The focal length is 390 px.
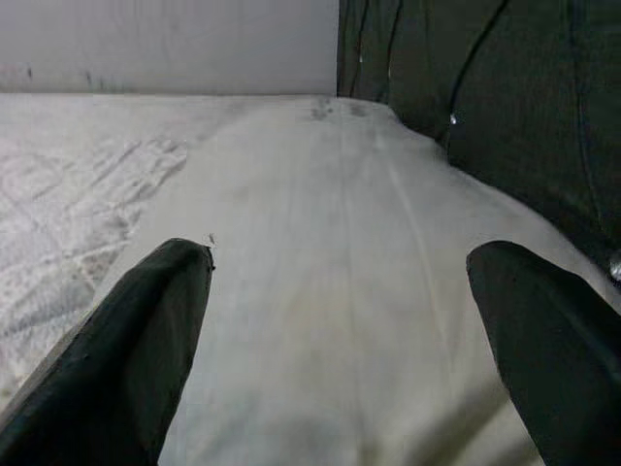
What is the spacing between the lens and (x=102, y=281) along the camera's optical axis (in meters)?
0.453

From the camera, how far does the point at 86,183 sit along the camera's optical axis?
0.685 meters

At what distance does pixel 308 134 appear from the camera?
360mm

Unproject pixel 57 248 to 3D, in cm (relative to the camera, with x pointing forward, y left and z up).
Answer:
(50.8, 32.4, -2.5)

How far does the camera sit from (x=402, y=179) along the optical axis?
0.874 ft

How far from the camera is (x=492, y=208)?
0.238 meters

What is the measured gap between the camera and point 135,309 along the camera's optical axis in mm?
66

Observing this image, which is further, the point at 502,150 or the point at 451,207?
the point at 502,150

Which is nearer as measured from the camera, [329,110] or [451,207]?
[451,207]

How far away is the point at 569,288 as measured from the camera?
73 millimetres

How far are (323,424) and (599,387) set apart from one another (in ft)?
0.336

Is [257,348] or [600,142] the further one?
[600,142]

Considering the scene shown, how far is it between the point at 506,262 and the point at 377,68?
708 mm

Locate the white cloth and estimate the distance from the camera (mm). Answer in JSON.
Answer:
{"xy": [331, 291], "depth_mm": 185}

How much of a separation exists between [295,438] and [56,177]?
741 mm

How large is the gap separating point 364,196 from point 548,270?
6.82 inches

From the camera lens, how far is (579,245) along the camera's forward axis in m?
0.229

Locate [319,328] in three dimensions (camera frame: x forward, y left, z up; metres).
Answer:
(0.171, -0.004, -0.043)
